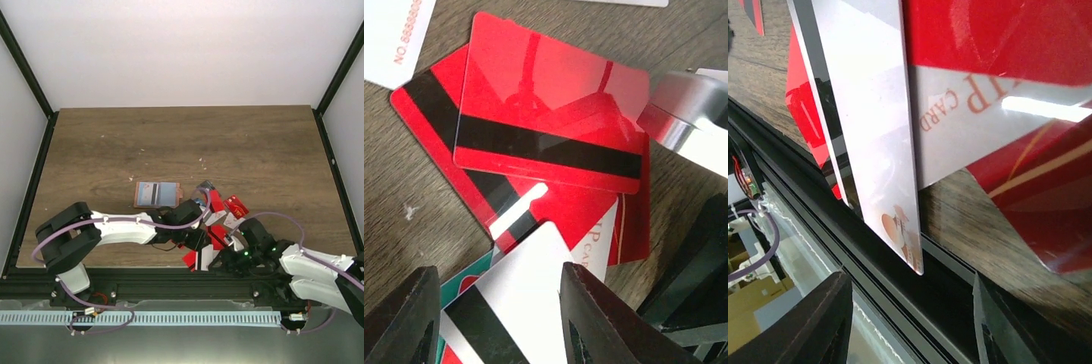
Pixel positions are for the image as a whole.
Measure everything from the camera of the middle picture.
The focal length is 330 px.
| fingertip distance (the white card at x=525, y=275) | 1 inch |
